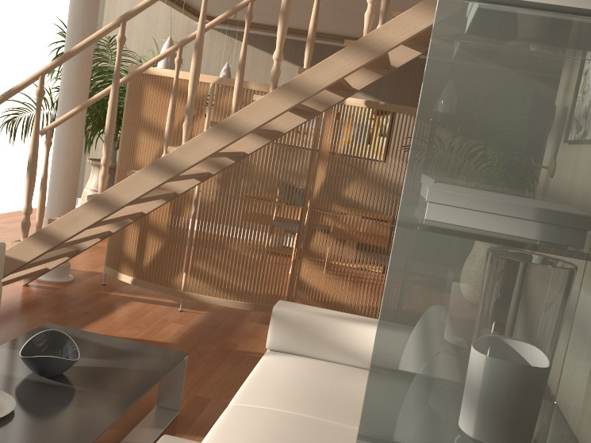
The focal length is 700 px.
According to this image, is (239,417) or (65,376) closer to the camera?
(239,417)

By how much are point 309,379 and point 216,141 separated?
140cm

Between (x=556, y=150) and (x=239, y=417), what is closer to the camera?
(x=556, y=150)

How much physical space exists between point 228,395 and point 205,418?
1.07 feet

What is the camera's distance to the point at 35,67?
7648 mm

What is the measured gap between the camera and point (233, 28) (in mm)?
8104

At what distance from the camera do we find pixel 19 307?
4428mm

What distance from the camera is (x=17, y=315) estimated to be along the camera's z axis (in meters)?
4.29

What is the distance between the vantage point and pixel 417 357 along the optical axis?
994 millimetres

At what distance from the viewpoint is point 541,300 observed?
3.14 ft

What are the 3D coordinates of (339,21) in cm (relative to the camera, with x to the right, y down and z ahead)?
(43, -195, 688)

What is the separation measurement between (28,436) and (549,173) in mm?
1893

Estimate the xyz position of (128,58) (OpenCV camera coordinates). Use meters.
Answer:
(-1.97, -1.94, 8.37)

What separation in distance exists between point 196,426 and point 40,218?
7.71 feet

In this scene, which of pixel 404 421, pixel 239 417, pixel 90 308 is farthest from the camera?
pixel 90 308

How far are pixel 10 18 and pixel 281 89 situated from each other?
466cm

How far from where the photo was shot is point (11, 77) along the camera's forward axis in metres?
7.24

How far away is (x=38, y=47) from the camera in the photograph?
7637mm

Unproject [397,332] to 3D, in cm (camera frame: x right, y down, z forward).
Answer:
(15, 16, 100)

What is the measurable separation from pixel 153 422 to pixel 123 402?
1.84 ft

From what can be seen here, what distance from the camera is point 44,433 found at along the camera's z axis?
225cm

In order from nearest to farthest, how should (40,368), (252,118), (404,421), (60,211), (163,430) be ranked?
(404,421), (40,368), (163,430), (252,118), (60,211)
